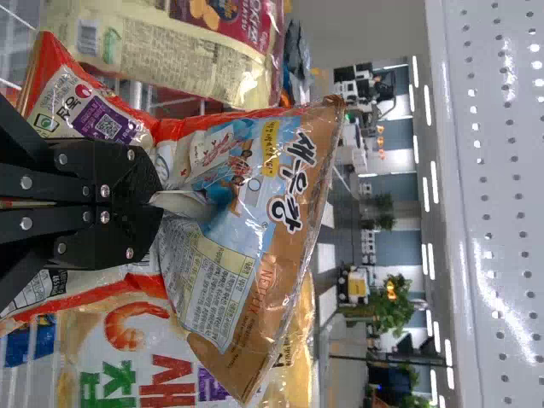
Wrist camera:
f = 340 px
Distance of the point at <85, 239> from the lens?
It's 12.4 centimetres away.

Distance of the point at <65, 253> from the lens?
It's 11.7 centimetres away.

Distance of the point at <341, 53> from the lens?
It's 217.0 centimetres away.

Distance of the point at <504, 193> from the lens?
It's 26.7 centimetres away.

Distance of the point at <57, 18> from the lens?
It's 29.4 centimetres away.

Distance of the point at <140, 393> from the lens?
It's 28.3 centimetres away.

